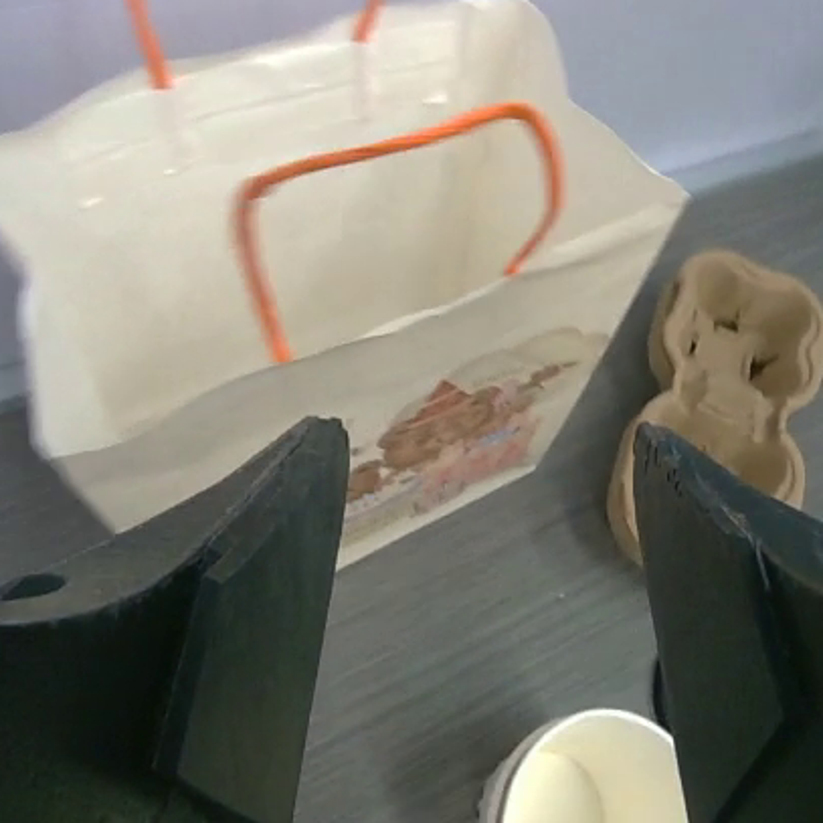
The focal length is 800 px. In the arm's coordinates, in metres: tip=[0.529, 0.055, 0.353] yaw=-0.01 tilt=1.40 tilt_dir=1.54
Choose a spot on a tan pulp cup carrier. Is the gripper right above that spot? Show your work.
Tan pulp cup carrier: at (739, 328)
Going straight down, the gripper lands at: (404, 677)
Offset right in the picture ≈ 0.214 m
Offset up in the picture ≈ 0.222 m
Picture right, in the arm's axes = (cos(yaw), sin(yaw)) = (cos(-0.01), sin(-0.01)) = (1.000, -0.010)
Picture up, in the arm's axes = (-sin(yaw), cos(yaw)) = (0.010, 1.000)
Move = offset right · picture right + offset up · picture up = 0.214 · (1.000, -0.010) + 0.222 · (0.010, 1.000) = (0.216, 0.220) m
Goal = tip + move = (0.529, 0.055) + (0.216, 0.220) = (0.745, 0.275) m
Distance to move = √(0.216² + 0.220²) = 0.308 m
Lined up (within 0.02 m)? 0.308 ≥ 0.02, so no
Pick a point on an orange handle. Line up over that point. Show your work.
Orange handle: at (249, 265)
Going straight down, the gripper lands at: (404, 677)
Offset right in the picture ≈ -0.088 m
Offset up in the picture ≈ 0.152 m
Picture right, in the arm's axes = (cos(yaw), sin(yaw)) = (cos(-0.01), sin(-0.01)) = (1.000, -0.010)
Picture up, in the arm's axes = (-sin(yaw), cos(yaw)) = (0.010, 1.000)
Move = offset right · picture right + offset up · picture up = -0.088 · (1.000, -0.010) + 0.152 · (0.010, 1.000) = (-0.086, 0.153) m
Goal = tip + move = (0.529, 0.055) + (-0.086, 0.153) = (0.443, 0.208) m
Distance to move = √((-0.086)² + 0.153²) = 0.176 m
Lined up before moving (within 0.02 m)? 0.176 ≥ 0.02, so no
